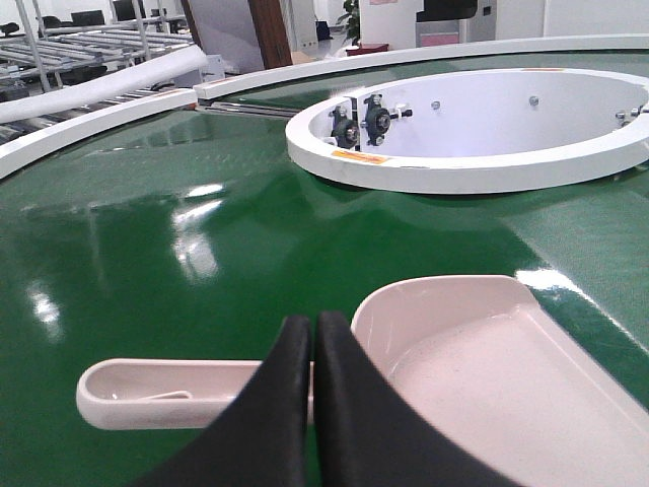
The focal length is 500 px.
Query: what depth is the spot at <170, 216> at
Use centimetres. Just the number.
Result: 63.6
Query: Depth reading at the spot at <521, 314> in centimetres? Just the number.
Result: 36.7
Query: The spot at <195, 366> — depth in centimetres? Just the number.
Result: 25.0
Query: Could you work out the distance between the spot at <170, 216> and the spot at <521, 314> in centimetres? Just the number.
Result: 43.3
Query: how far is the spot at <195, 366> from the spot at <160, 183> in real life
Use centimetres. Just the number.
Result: 55.5
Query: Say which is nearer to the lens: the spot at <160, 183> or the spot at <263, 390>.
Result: spot at <263, 390>
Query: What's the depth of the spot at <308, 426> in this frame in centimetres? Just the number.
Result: 7.1
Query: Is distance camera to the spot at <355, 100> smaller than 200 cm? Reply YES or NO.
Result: YES
